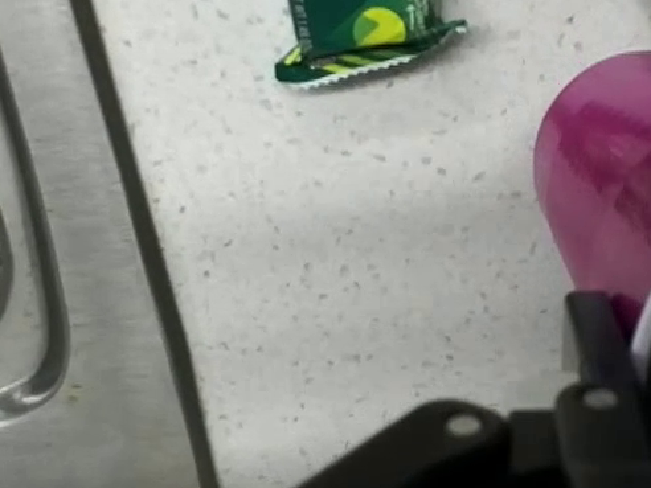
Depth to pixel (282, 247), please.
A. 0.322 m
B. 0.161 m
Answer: A
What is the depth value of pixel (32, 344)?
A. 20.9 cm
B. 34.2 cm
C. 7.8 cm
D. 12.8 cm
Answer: B
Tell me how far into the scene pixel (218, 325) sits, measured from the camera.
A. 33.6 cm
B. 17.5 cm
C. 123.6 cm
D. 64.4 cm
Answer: A
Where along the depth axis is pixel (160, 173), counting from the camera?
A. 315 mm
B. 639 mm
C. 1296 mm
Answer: A
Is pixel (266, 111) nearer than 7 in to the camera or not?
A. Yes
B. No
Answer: B
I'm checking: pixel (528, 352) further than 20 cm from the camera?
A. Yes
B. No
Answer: A
